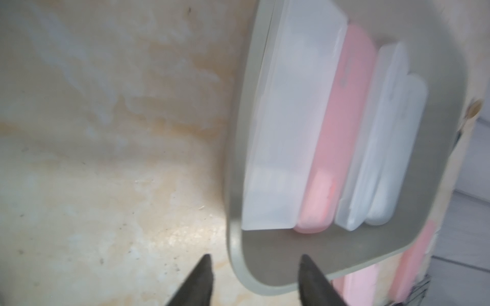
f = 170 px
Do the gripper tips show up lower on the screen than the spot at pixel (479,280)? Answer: No.
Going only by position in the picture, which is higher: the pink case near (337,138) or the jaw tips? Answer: The pink case near (337,138).
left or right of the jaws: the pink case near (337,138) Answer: Right.
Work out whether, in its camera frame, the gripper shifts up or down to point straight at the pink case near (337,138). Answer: Up.
